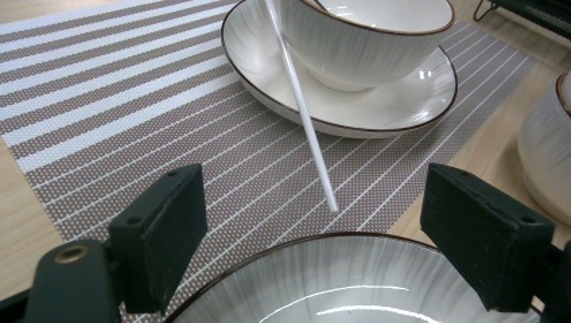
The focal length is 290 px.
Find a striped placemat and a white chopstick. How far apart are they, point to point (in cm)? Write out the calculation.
Striped placemat: at (127, 105), depth: about 19.4 cm
White chopstick: at (288, 63), depth: about 18.7 cm
Offset across the image: about 11.1 cm
Depth offset = 19.4 - 18.7 = 0.7 cm
Straight-line distance = sqrt(offset across the image^2 + depth offset^2) = sqrt(11.1^2 + 0.7^2) = 11.1 cm
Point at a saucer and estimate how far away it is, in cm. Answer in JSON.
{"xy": [383, 111], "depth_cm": 22.1}
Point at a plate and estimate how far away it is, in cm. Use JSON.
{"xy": [349, 277], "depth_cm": 12.4}
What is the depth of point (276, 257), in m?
0.109
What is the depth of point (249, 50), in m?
0.233
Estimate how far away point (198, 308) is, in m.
0.096
